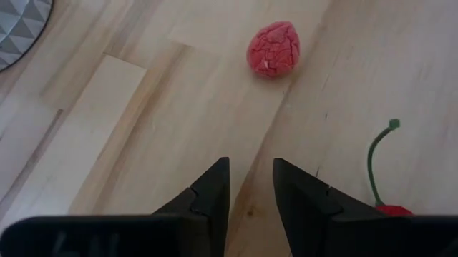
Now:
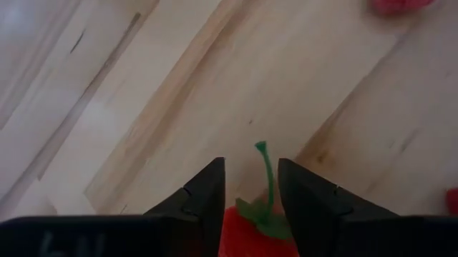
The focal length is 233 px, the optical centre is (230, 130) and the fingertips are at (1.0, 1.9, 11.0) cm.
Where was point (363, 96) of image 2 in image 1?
[271, 146]
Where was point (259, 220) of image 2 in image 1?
out of view
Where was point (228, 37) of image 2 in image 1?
[147, 117]
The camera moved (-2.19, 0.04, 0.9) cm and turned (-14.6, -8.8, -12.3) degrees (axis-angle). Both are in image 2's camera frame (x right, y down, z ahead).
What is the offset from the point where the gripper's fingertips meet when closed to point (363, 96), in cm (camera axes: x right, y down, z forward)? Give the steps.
Match in image 1: (271, 146)
Lens distortion: small
With the camera's turn undone = (271, 146) rotated by (14.6, 8.8, 12.3) degrees = (312, 99)
Parallax in x = 312 − 363 = -51 px
Pixels from centre = 312 − 230 = 82 px
Depth = (focal length × move right − pixels from centre × move ahead) / parallax = (233 × (-2.19) − 82 × 0.9) / (-51) = (-510.27 − 73.8) / (-51) = -584.07 / (-51) = 11.5 cm
Right of the camera = (x − centre x) × depth / focal length = (363 − 230) × 11.5 / 233 = 6.6 cm
Down from the camera = (y − centre y) × depth / focal length = (96 − 130) × 11.5 / 233 = -1.7 cm
Offset = (right, down, depth) − fingertips = (6.6, -1.7, 11.5) − (1.0, 1.9, 11.0) = (5.6, -3.6, 0.5) cm
Is that point where the fingertips would close? no
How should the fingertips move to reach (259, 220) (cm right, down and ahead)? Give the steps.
Match in image 1: out of view, so can't triangulate
Depth ≈ 11.6 cm
Right of the camera = (x − centre x) × depth / focal length = (259 − 230) × 11.6 / 233 = 1.4 cm
Down from the camera = (y − centre y) × depth / focal length = (220 − 130) × 11.6 / 233 = 4.5 cm
Offset = (right, down, depth) − fingertips = (1.4, 4.5, 11.6) − (1.0, 1.9, 11.0) = (0.4, 2.6, 0.6) cm
Is that point where the fingertips would close? no
